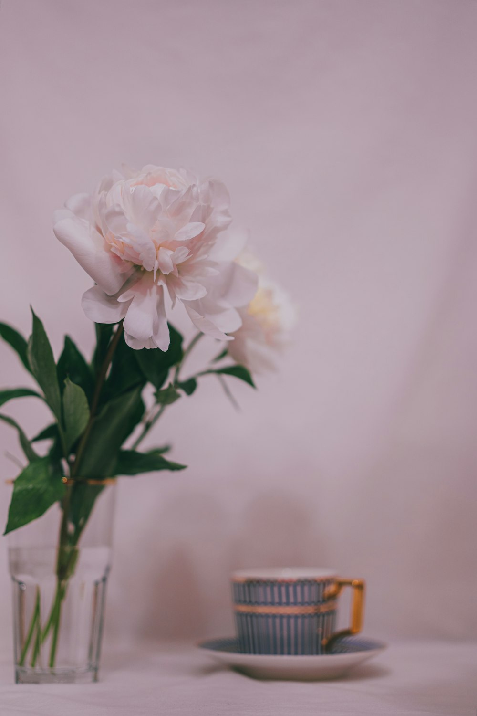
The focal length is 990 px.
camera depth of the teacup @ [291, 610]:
31.1 in
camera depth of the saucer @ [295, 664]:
29.2 in
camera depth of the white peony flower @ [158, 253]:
25.9 in
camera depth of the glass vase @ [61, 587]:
28.7 in
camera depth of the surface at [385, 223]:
40.4 in
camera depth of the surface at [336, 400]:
40.4 in
